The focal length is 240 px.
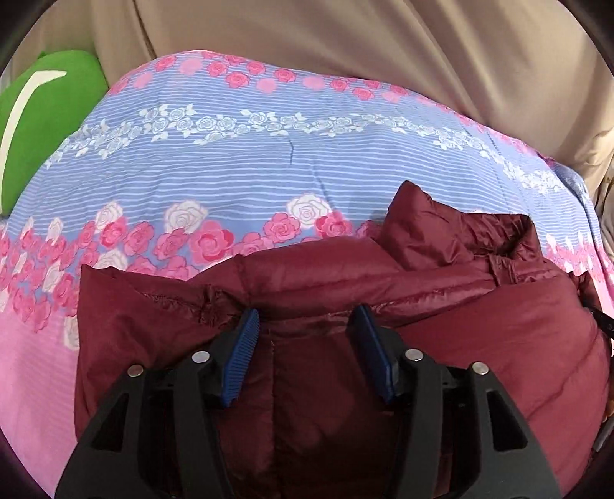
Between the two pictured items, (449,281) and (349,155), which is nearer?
(449,281)

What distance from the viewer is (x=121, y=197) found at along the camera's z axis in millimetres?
182

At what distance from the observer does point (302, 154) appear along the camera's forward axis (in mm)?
251

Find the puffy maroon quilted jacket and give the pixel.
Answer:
(480, 346)

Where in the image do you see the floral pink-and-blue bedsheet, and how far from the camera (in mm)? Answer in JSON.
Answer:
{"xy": [230, 165], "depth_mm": 230}

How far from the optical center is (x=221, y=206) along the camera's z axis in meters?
0.202

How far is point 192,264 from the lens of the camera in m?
0.172

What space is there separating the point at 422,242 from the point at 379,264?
0.037 m

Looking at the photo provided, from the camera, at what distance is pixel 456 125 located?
0.276 m

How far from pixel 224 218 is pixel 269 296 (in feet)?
0.324

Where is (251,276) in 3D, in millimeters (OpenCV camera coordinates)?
(-32, 15, 138)

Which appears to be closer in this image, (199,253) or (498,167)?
(199,253)

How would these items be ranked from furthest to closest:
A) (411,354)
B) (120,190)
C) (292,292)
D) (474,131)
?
1. (474,131)
2. (120,190)
3. (292,292)
4. (411,354)

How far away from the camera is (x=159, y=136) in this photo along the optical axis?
0.225 metres

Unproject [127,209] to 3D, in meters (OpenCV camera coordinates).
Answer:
(-0.172, -0.041, 0.178)

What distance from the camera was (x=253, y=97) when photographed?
0.924 ft

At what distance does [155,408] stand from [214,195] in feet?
0.621

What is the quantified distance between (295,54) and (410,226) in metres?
0.303

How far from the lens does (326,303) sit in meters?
0.132
